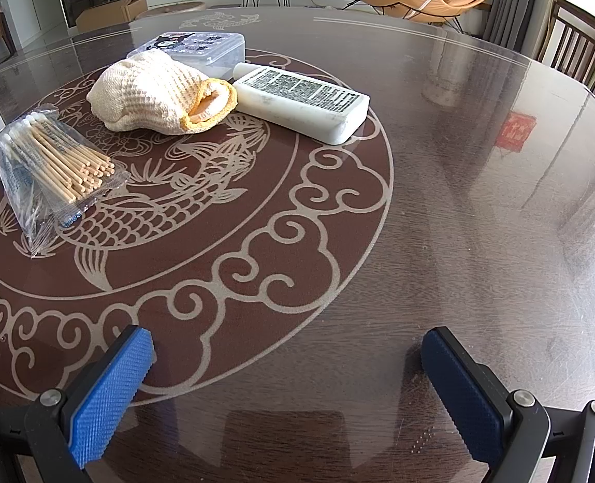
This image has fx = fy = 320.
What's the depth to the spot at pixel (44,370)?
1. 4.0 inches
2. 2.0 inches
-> 1
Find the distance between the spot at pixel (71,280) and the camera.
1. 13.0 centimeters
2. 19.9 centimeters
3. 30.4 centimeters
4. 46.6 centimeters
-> 1
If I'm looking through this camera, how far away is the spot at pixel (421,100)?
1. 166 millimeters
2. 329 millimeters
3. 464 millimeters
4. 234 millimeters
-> 4
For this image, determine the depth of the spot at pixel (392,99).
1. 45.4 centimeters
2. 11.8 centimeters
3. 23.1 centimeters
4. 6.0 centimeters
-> 3
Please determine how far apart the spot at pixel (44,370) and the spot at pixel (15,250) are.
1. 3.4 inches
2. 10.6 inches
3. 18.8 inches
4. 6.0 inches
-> 1
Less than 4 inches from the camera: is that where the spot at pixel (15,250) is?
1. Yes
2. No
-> 2
